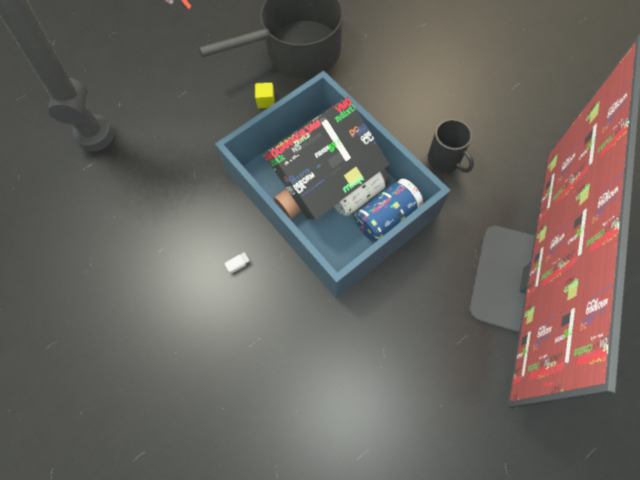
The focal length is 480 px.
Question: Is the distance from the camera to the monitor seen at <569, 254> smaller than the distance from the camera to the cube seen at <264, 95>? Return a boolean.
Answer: True

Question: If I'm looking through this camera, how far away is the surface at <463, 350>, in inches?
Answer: Approximately 37.7 in.

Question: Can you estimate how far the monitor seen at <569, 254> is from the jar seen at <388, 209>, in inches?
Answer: approx 14.0 in

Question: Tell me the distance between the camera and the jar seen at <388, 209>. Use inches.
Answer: That's 38.9 in.

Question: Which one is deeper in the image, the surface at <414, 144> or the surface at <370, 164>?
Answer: The surface at <414, 144> is further away.

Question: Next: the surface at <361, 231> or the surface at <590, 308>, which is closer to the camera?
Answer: The surface at <590, 308>, by the look of it.

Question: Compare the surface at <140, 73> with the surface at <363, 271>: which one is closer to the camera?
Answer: Closer: the surface at <363, 271>

